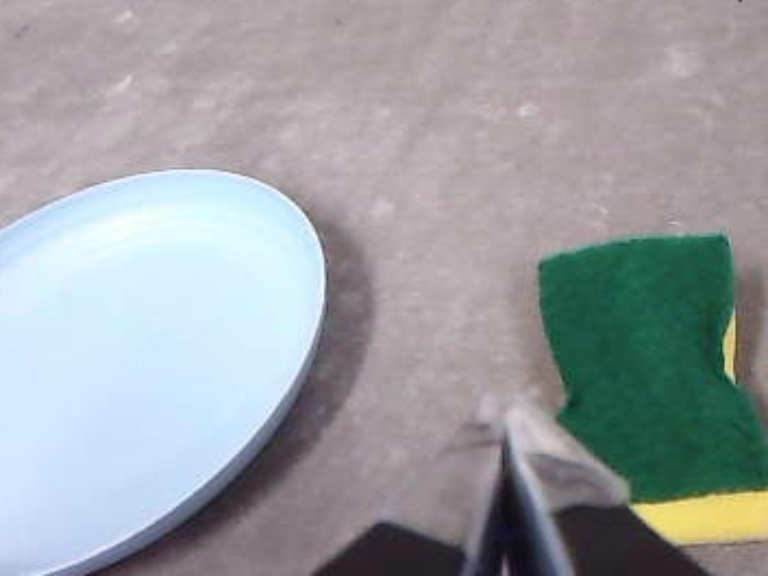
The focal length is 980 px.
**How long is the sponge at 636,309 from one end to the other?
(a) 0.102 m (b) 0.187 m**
a

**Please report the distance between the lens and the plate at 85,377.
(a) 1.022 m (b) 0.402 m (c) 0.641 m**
b

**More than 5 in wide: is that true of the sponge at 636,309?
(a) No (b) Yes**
a

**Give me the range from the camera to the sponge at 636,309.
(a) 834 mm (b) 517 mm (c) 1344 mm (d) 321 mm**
d

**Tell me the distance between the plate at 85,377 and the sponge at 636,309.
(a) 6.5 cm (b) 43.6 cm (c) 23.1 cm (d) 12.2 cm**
c

